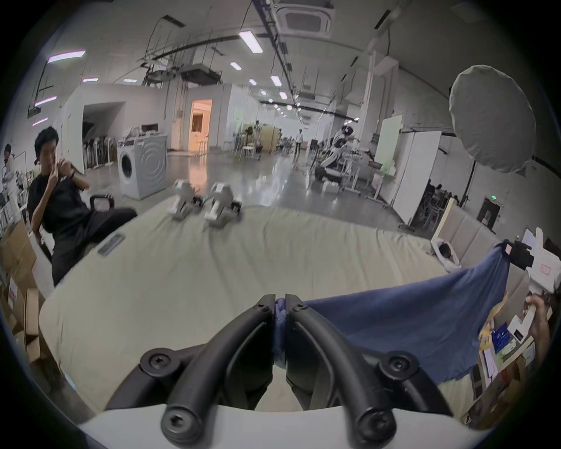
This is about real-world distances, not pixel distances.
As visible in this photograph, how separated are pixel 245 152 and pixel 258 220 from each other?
5.20m

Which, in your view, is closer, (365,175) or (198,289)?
(198,289)

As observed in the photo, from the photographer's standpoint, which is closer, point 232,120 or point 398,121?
point 398,121

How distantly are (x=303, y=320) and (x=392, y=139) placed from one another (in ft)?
14.43

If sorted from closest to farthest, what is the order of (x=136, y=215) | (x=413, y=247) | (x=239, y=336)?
(x=239, y=336)
(x=136, y=215)
(x=413, y=247)

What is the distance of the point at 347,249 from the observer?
0.73m

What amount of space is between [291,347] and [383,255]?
82.8 centimetres

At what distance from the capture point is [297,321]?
7.7 centimetres

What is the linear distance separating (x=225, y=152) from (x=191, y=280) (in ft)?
21.89

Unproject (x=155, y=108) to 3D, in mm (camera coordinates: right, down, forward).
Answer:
(-4984, -4698, 4258)

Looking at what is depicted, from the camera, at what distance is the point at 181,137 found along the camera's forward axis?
5.75m

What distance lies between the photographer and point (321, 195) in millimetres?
3170

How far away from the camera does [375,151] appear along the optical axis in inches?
185.44

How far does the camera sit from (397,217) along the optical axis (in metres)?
2.85

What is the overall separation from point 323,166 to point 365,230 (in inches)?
132.06

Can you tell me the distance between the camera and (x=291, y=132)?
20.825 feet

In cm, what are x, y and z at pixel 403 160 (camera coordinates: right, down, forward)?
(267.5, -141.7, 279.0)

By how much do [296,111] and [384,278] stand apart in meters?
7.25

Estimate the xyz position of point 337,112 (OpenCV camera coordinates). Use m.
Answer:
(2.389, -4.762, 5.711)

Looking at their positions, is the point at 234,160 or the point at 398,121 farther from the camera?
the point at 234,160

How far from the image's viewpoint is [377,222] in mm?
2423

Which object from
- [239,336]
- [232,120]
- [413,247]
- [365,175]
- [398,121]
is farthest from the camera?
[232,120]

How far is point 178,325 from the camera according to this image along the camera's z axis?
31.5 cm
